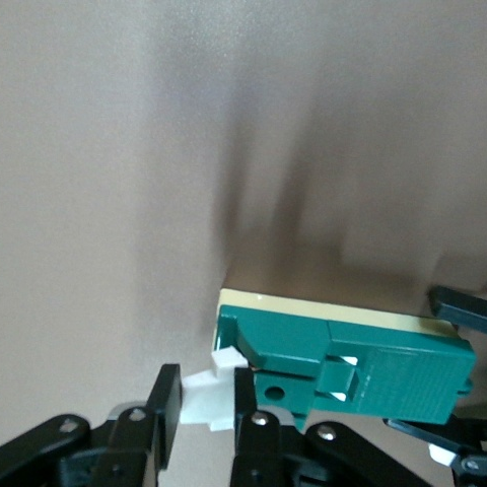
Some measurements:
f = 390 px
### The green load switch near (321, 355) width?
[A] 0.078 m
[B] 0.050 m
[B]

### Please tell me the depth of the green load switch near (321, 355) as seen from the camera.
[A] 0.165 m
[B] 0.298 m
[A]

